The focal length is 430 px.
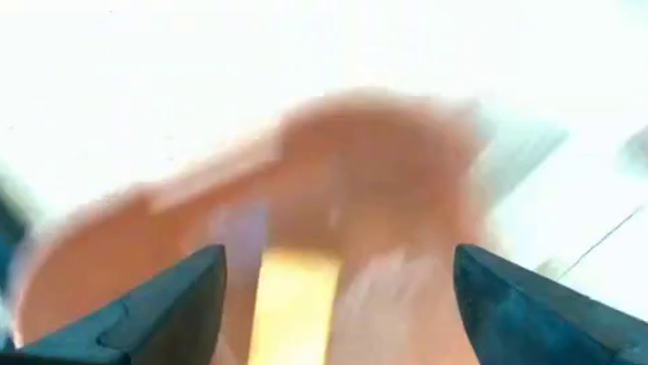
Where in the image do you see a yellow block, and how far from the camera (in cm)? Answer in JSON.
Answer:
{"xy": [291, 334], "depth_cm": 16.5}

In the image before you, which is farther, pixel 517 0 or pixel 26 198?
pixel 26 198

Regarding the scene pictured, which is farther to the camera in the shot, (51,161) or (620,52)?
(51,161)

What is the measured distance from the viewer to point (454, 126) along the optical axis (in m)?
0.19

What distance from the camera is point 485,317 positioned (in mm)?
91

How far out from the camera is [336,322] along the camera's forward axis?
0.649 ft

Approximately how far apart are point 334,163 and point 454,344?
0.10m

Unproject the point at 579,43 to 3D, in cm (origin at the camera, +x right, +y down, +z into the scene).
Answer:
(10.6, -5.8, 18.4)

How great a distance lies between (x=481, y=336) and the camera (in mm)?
93

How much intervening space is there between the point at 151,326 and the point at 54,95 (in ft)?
0.61

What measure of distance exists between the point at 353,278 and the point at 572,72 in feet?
0.42

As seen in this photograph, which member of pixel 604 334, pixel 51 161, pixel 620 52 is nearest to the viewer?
pixel 604 334

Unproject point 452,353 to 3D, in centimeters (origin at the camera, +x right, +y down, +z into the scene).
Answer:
(5.7, 7.6, 19.3)

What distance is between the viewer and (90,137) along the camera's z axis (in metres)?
0.20

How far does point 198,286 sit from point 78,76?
0.554 feet

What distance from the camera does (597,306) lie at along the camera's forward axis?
7.4 centimetres

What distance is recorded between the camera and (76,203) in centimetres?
20.6

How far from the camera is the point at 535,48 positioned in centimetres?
18.6
